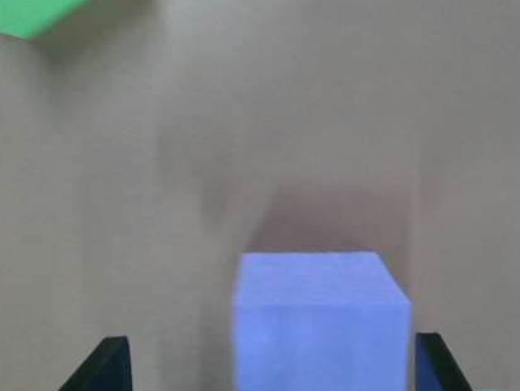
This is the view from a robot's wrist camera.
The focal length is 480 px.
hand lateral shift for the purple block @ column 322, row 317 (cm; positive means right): 1.7
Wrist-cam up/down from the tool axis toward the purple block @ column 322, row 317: up
